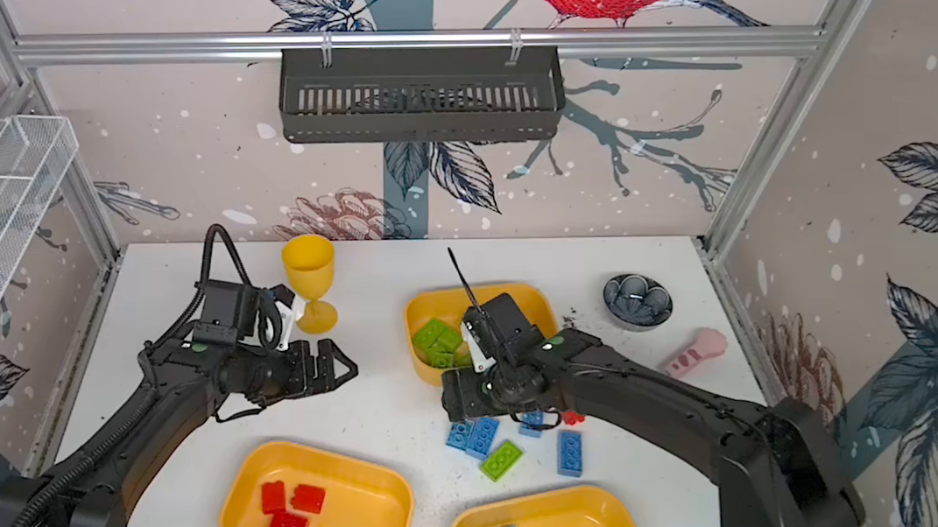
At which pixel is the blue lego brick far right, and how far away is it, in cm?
(569, 442), 94.6 cm
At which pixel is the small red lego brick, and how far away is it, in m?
(272, 495), 0.910 m
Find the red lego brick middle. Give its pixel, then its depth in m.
(307, 498), 0.902 m
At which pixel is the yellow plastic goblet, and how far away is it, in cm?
(311, 256), 103.5 cm
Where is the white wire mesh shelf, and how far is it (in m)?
(15, 181), 0.909 m
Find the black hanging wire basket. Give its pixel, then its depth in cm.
(325, 98), 97.2 cm
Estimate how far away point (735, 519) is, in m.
0.50
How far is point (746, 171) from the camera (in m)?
1.15
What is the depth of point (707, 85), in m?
1.05
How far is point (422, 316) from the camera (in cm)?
109.3
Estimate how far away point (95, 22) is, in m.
0.96
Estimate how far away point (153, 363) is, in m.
0.63
